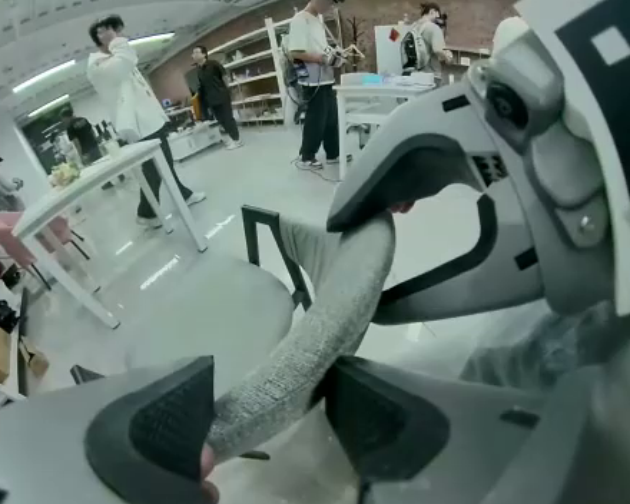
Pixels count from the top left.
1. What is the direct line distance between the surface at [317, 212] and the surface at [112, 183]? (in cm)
408.2
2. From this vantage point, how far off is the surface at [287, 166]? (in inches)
90.6
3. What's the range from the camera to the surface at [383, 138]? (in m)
0.117
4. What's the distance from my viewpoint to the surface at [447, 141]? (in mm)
94
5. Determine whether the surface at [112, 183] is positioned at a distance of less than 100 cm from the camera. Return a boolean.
false
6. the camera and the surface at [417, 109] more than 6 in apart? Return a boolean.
false
